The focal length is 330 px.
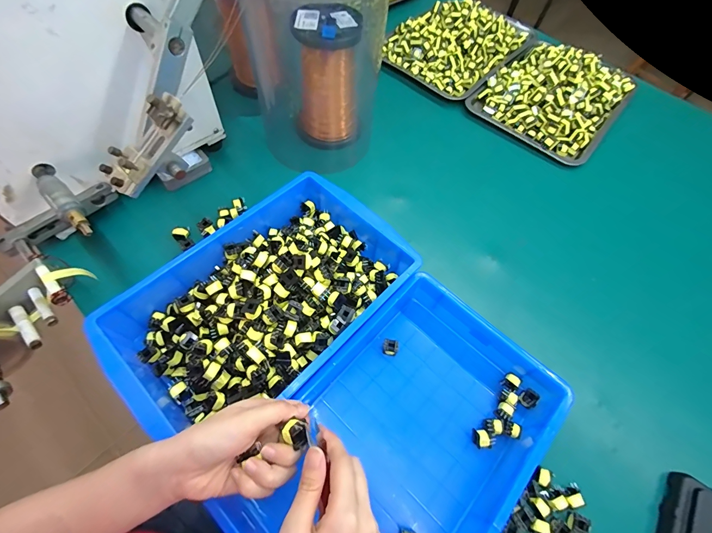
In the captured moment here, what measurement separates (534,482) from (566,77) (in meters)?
0.74

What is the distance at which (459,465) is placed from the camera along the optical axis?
1.310 ft

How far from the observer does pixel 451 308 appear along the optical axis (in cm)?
46.5

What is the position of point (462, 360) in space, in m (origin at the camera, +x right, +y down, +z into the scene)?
(0.153, 0.136, 0.472)

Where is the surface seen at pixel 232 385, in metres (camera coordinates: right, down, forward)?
(-0.145, 0.140, 0.385)

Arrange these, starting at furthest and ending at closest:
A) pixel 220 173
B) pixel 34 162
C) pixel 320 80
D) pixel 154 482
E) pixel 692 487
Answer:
1. pixel 220 173
2. pixel 320 80
3. pixel 34 162
4. pixel 692 487
5. pixel 154 482

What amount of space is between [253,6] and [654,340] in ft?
2.57

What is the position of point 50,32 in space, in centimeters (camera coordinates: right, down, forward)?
(-34.3, -26.3, 37.0)

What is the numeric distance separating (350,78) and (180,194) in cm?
37.8

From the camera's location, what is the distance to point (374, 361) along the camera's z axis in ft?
1.50

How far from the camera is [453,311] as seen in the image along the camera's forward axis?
1.528ft

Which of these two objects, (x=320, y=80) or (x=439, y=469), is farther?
(x=320, y=80)

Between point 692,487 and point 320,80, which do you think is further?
point 320,80

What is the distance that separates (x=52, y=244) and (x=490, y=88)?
865 mm

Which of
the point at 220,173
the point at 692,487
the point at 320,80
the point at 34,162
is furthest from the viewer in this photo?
the point at 220,173

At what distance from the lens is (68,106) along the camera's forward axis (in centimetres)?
42.8

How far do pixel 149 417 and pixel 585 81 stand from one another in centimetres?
94.7

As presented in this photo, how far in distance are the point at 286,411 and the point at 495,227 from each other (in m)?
0.47

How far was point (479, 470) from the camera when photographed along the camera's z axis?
40.0 cm

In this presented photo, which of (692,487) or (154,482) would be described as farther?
(692,487)

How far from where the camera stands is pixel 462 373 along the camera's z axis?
46.2 cm

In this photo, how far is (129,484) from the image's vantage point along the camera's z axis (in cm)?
26.2

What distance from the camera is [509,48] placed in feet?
2.59
